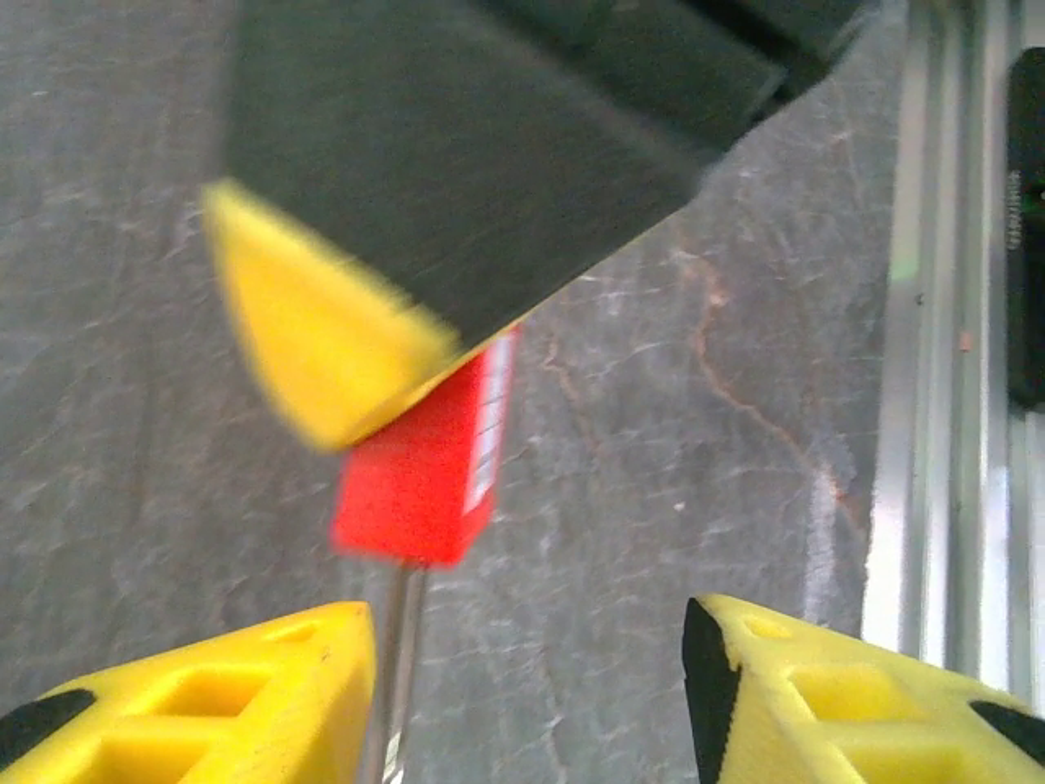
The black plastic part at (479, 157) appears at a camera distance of seven centimetres.
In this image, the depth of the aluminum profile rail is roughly twenty-four centimetres.
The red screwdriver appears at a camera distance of ten centimetres.
